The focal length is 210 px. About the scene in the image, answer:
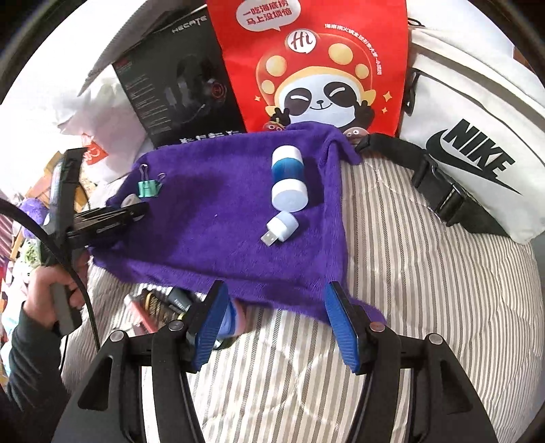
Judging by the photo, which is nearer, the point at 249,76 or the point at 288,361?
the point at 288,361

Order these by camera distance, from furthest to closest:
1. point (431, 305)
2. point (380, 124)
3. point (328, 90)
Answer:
point (380, 124)
point (328, 90)
point (431, 305)

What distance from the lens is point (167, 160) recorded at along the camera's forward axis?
306mm

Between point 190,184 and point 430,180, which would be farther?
point 190,184

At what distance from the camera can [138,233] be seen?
250mm

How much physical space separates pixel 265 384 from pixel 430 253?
19.8 centimetres

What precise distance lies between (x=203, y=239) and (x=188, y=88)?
235 mm

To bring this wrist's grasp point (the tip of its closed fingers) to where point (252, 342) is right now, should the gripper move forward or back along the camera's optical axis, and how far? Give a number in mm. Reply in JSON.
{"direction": "forward", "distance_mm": 31}

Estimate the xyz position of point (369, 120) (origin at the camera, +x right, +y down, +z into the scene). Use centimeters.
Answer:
(12.5, -15.0, 23.4)

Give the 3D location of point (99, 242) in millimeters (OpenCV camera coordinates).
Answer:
(-251, 14, 218)

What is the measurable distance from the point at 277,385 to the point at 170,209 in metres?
0.247

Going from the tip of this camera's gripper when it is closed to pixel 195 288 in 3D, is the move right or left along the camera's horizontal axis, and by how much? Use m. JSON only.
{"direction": "left", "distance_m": 0.071}

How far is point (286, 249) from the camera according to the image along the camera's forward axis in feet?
0.648

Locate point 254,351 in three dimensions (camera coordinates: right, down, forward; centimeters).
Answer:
(-1.9, 10.1, 15.5)

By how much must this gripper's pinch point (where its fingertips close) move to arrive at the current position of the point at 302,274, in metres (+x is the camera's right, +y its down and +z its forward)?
(0.021, 0.001, 0.052)

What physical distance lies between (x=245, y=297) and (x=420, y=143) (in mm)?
280

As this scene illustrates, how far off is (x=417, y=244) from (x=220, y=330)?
7.77 inches

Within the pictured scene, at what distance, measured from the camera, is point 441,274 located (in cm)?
15.6

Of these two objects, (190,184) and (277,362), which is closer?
(277,362)

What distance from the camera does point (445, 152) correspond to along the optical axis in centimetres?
18.4

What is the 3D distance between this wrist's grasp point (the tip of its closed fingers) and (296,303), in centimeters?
2.5

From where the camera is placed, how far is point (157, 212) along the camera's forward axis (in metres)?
0.264

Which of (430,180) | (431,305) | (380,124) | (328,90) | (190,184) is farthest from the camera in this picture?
(190,184)

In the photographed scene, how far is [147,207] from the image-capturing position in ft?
0.878

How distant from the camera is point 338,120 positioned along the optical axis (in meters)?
0.243

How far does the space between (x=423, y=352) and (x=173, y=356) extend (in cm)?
9.3

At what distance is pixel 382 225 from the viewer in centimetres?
19.8
